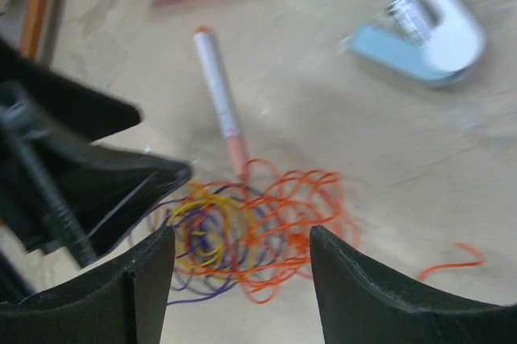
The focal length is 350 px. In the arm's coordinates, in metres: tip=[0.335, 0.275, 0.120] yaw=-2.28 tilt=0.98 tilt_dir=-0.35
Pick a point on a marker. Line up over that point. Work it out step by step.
Marker: at (204, 37)
Spot straight below the gripper: (314, 217)
Offset right in the image ≈ -0.084 m
Offset up in the image ≈ 0.140 m
Image right, in the arm's axes = (cos(yaw), sin(yaw)) = (cos(-2.28), sin(-2.28)) = (-0.651, -0.759)
Image up, in the arm's axes = (-sin(yaw), cos(yaw)) = (0.759, -0.651)
Move = offset right × image right + offset up × image up = -0.084 × (-0.651, -0.759) + 0.140 × (0.759, -0.651) = (0.161, -0.027) m
New position = tip + move = (0.335, 0.275) + (0.161, -0.027) = (0.496, 0.248) m
Distance to move = √(0.161² + (-0.027)²) = 0.163 m
Lined up before the move (within 0.02 m)? 0.163 ≥ 0.02, so no
